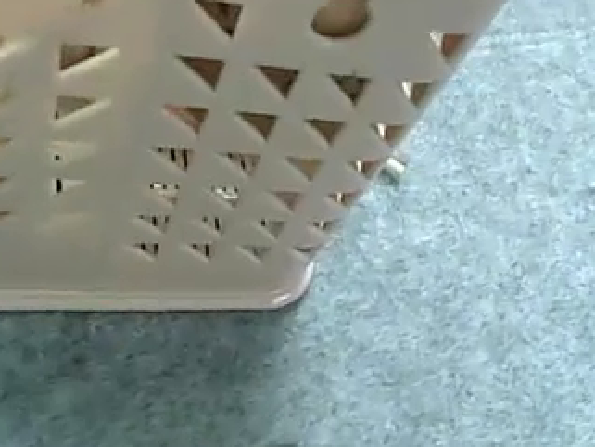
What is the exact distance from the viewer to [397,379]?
0.28 m

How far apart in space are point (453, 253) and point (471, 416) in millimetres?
65

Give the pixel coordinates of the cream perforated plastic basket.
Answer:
[123,134]

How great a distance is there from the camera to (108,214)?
0.22 m

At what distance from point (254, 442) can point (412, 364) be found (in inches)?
2.49

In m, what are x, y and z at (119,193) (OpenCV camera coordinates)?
(-0.044, -0.007, 0.215)

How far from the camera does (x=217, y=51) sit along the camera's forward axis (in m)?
0.17

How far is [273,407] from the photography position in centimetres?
26.2

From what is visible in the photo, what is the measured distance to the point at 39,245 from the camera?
23.3 centimetres

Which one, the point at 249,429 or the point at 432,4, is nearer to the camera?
the point at 432,4

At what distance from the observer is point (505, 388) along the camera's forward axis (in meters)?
0.29

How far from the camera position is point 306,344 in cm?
27.6

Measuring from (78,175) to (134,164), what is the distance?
0.01m

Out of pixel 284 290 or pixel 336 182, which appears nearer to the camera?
pixel 336 182

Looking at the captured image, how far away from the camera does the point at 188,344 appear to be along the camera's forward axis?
10.44 inches

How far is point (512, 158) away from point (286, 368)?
14.2cm

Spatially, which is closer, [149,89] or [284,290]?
[149,89]

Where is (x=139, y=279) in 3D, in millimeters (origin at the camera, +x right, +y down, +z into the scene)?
(-48, 17, 257)
